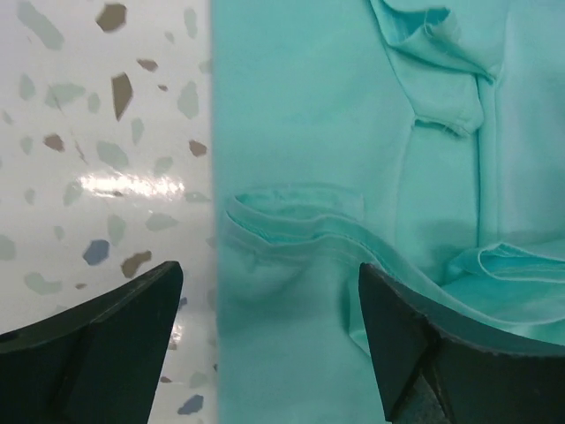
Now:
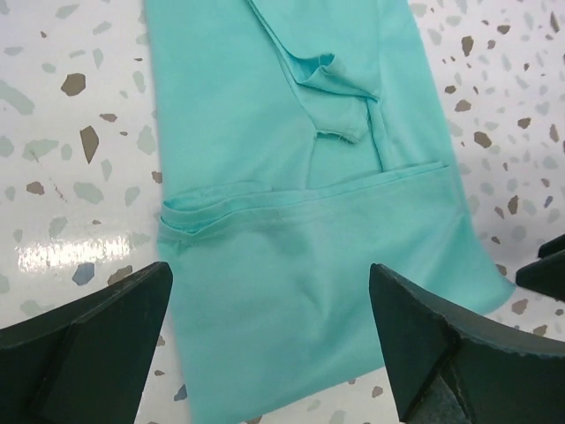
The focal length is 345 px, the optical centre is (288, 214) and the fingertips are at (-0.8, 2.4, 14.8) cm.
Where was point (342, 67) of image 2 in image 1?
[456, 29]
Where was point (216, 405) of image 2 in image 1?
out of view
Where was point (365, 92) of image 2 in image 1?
[479, 67]
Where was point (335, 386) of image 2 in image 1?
out of view
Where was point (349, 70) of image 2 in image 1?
[464, 34]
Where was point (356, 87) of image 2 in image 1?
[468, 59]
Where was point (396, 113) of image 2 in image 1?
[514, 101]
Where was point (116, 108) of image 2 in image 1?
[157, 53]
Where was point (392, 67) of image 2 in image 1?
[519, 33]
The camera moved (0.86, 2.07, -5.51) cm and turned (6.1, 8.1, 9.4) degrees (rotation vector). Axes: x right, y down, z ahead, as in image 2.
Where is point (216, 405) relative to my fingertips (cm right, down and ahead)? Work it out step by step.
In image 1: out of view, so can't triangulate
Estimated depth ≈ 23.4 cm
Right of the camera = (x − centre x) × depth / focal length = (216 − 288) × 23.4 / 345 = -4.9 cm
Down from the camera = (y − centre y) × depth / focal length = (405 − 214) × 23.4 / 345 = 13.0 cm
Offset = (right, down, depth) − fingertips = (-4.9, 13.0, 23.4) − (-0.8, 2.4, 14.8) = (-4.1, 10.6, 8.6) cm
If I closed now, would that point be between the fingertips? no
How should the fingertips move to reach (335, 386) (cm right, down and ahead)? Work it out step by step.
In image 1: out of view, so can't triangulate
Estimated depth ≈ 25.8 cm
Right of the camera = (x − centre x) × depth / focal length = (335 − 288) × 25.8 / 345 = 3.5 cm
Down from the camera = (y − centre y) × depth / focal length = (386 − 214) × 25.8 / 345 = 12.9 cm
Offset = (right, down, depth) − fingertips = (3.5, 12.9, 25.8) − (-0.8, 2.4, 14.8) = (4.3, 10.5, 11.0) cm
If I closed now, would that point be between the fingertips? no
